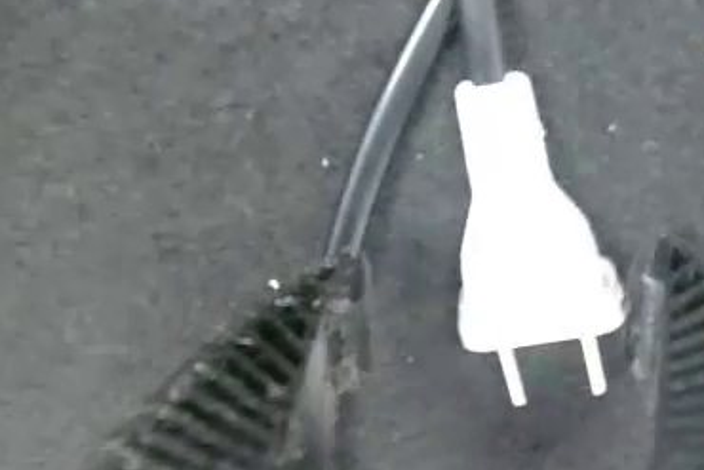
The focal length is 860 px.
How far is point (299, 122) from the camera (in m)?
0.124
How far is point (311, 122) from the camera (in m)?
0.124
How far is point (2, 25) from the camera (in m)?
0.117
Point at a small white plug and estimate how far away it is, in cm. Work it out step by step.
Position in the image: (539, 286)
Opposite edges: (463, 240), (594, 238)
Size in the image = sqrt((594 - 463)^2 + (240 - 238)^2) = 131 px
Actual size: about 2.0 cm
Distance = focal length * actual size / size in the image = 860 * 2.0 / 131 = 13.1 cm
